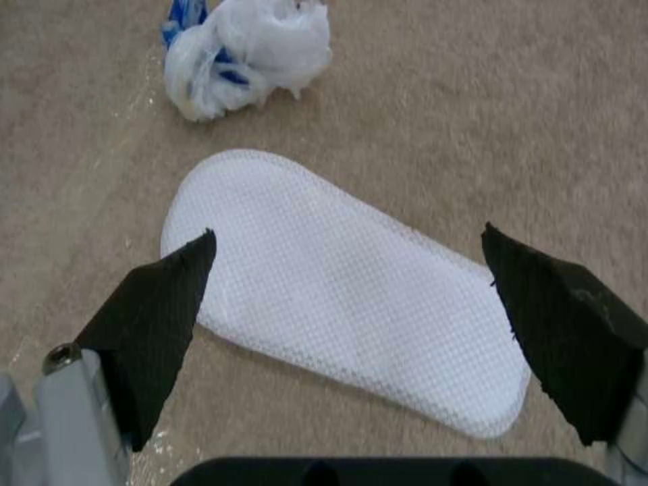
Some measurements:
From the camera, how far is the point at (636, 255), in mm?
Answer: Approx. 242 millimeters
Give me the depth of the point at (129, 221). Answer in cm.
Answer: Approx. 26.3 centimeters
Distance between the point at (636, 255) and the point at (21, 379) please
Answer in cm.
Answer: Approx. 44.2 centimeters
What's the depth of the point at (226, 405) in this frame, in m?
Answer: Approx. 0.219 meters
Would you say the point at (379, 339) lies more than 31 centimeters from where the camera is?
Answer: No
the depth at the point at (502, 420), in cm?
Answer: Approx. 20.7 centimeters
